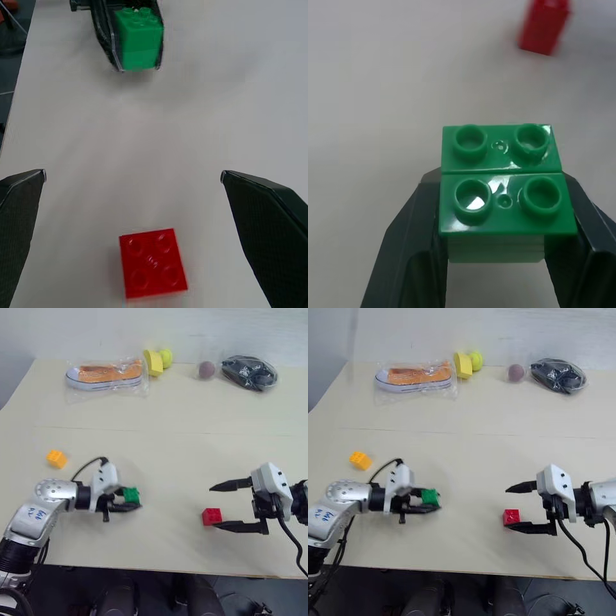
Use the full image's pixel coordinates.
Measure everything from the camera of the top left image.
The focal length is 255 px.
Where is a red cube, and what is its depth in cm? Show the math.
Location: (153, 262)
Endpoints: (122, 268), (181, 259)
Size in pixels = sqrt((181 - 122)^2 + (268 - 259)^2) = 60 px
Real size ≈ 3.0 cm
Depth = focal length * real size / size in pixels = 255 * 3.0 / 60 = 12.8 cm
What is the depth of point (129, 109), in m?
0.237
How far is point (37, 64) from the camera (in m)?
0.293
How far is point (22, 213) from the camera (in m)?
0.079
